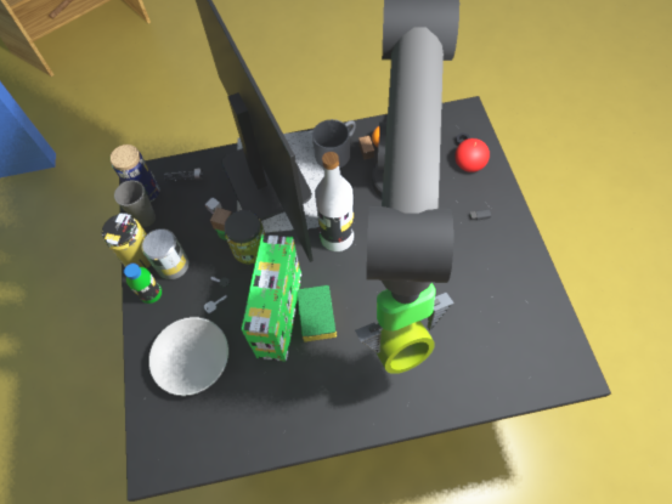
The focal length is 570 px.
**How far back from the lens is the monitor @ <249, 124> (cm)?**
116.9 centimeters

**How far does the surface at <331, 190> sit from the monitor @ <249, 124> (cm)?**
23.3 centimeters

**Looking at this photo, what's the depth of the box @ <272, 298> (cm)?**
105.9 centimeters

**Depth to the surface at <220, 10>, please. Report lengths in cm.**
260.6 centimeters

**What's the depth to the bottle @ <142, 283> (cm)?**
118.1 centimeters

